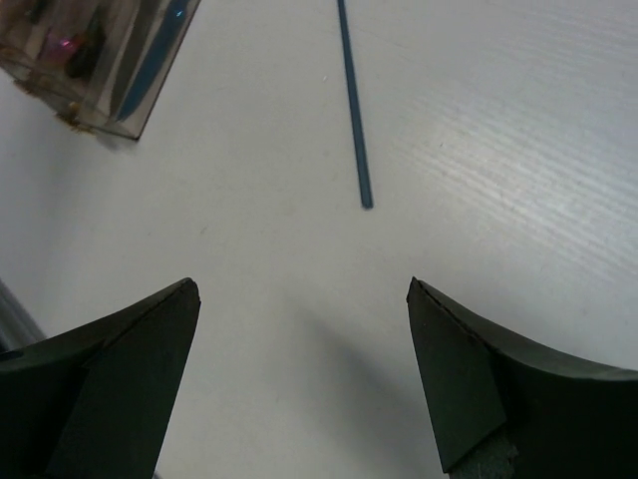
Query: Identify the one closer to the camera: pixel x=268, y=163 or the table @ x=498, y=150.
Result: the table @ x=498, y=150
Query: closer one? pixel x=84, y=430 / pixel x=499, y=106
Result: pixel x=84, y=430
Query: Is distance camera to pixel x=215, y=272 smaller than 20 centimeters?
Result: no
Query: Checking: how far is pixel x=61, y=225 from my camera right now? No need to be exact.
Result: about 41 centimeters
Query: Pixel x=214, y=181 — depth? No need to be exact.
Result: about 32 centimeters
Query: How far does the camera sit from pixel x=200, y=427? No need to be exact.
Result: about 31 centimeters
